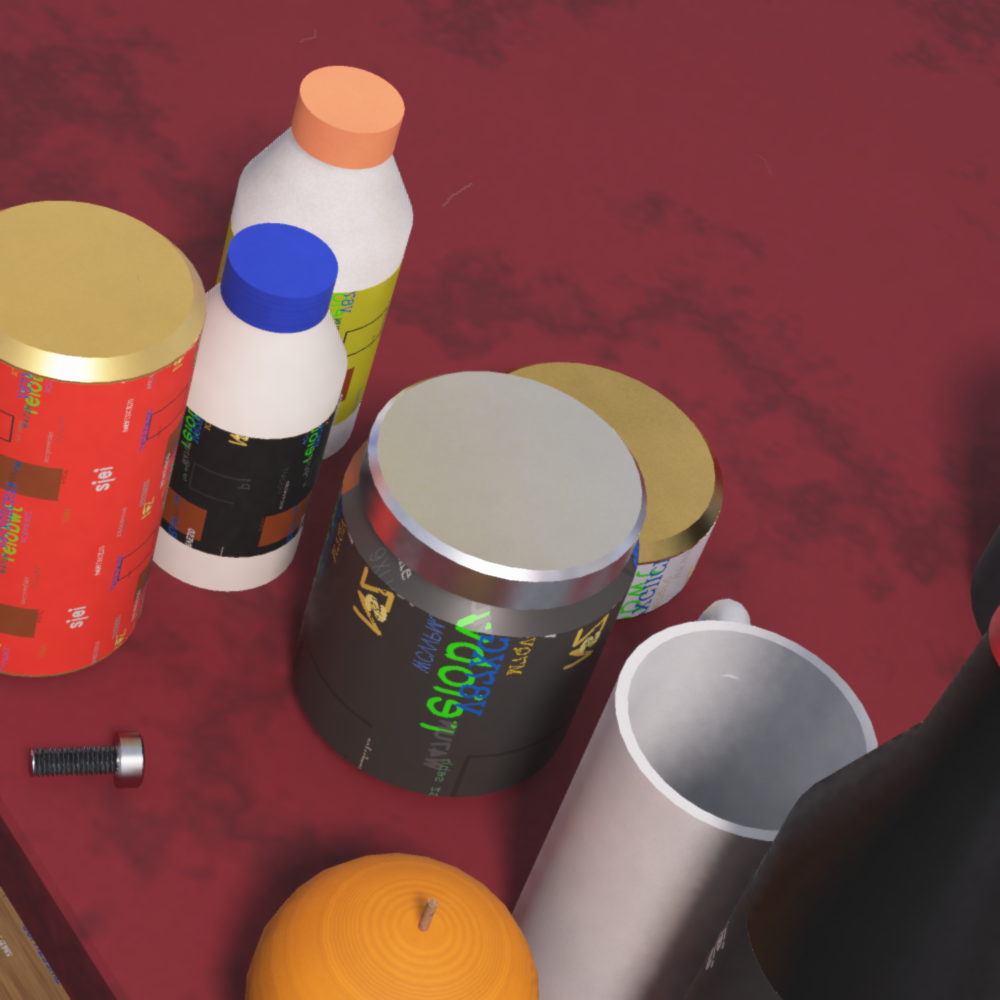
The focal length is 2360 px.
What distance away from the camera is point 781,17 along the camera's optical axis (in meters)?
0.984

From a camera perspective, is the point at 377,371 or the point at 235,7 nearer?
the point at 377,371

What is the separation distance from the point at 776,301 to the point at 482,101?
0.138m

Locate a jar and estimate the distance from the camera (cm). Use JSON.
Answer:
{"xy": [468, 583], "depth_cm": 59.6}

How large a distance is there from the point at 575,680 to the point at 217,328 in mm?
135

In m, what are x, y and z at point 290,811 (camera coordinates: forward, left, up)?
(0.644, 0.057, -0.085)

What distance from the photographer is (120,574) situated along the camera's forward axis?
0.633 metres

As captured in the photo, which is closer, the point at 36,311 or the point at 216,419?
the point at 36,311

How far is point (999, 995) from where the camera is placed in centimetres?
48.5

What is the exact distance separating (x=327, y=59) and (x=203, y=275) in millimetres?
139

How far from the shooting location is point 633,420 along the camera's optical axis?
2.411 feet

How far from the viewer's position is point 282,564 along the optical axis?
0.698m

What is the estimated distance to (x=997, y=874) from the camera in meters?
0.467

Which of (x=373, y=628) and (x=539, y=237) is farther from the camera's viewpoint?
(x=539, y=237)

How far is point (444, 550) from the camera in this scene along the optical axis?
0.593 meters

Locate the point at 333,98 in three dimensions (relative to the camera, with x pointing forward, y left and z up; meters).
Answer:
(0.663, 0.047, 0.113)

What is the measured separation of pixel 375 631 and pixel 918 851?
0.193m

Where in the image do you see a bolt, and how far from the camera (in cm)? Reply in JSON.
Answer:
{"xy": [95, 760], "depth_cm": 62.6}

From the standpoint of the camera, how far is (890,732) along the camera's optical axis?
2.362ft
